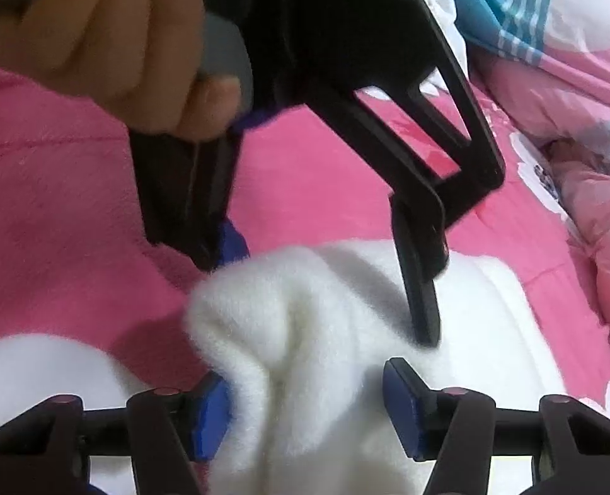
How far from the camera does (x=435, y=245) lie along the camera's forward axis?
154 mm

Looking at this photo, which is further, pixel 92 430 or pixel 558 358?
pixel 558 358

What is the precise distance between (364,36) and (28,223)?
6.27 inches

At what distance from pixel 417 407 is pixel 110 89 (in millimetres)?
97

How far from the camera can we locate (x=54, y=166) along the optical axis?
0.208 meters

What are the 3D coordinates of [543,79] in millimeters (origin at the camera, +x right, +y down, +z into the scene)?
(363, -262, 630)

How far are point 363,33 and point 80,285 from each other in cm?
14.9

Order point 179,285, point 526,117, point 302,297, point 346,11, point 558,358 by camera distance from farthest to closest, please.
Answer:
point 526,117 → point 558,358 → point 179,285 → point 302,297 → point 346,11

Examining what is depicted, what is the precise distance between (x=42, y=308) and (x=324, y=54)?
0.144m

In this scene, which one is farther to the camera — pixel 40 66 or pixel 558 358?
pixel 558 358

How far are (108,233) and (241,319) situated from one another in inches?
4.07

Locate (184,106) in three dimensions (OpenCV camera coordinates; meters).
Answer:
(-0.031, -0.036, 0.115)

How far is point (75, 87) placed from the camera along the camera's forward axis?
92 millimetres

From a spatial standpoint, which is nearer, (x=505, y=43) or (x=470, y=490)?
(x=470, y=490)

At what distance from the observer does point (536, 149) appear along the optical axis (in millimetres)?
711

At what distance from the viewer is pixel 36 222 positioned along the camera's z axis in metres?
0.188

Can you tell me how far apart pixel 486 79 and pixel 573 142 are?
7.04 inches

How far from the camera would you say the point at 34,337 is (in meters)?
0.163

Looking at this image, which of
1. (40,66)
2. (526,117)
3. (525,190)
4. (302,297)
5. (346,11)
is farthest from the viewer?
(526,117)

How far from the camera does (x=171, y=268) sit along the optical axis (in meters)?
0.219

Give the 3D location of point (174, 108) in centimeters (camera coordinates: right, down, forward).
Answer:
(-3.1, -3.4, 10.8)

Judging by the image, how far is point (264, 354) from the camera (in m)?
0.137

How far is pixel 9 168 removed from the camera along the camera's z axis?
0.192 meters
